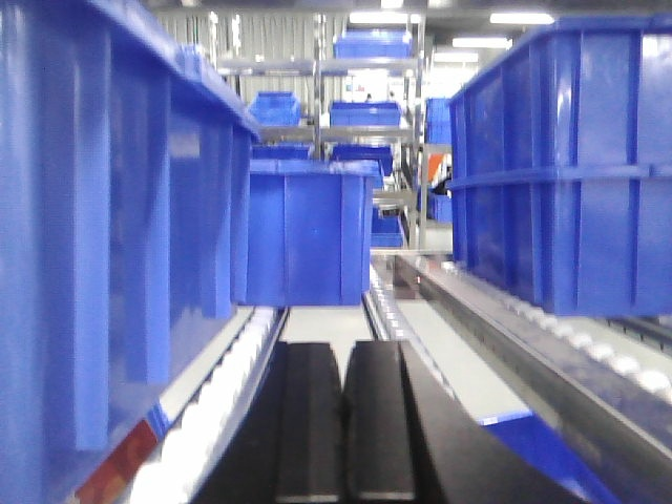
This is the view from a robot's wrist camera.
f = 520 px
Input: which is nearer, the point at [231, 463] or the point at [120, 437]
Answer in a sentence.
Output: Of the point at [231, 463] and the point at [120, 437], the lower depth value goes to the point at [231, 463].
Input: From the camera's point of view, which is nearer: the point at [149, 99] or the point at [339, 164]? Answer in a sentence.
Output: Of the two, the point at [149, 99] and the point at [339, 164], the one nearest the camera is the point at [149, 99].
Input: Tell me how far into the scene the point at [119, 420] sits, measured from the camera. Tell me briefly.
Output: The camera depth at the point at [119, 420] is 24.1 centimeters.
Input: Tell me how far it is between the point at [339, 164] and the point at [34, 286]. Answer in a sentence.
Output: distance from the point at [339, 164] to the point at [34, 286] is roughly 46.4 centimeters
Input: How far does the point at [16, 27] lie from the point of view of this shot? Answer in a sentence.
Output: Looking through the camera, the point at [16, 27] is about 15.9 centimeters away.
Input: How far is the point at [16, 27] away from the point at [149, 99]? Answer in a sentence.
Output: Going straight from the point at [16, 27] to the point at [149, 99] covers 9.2 centimeters.
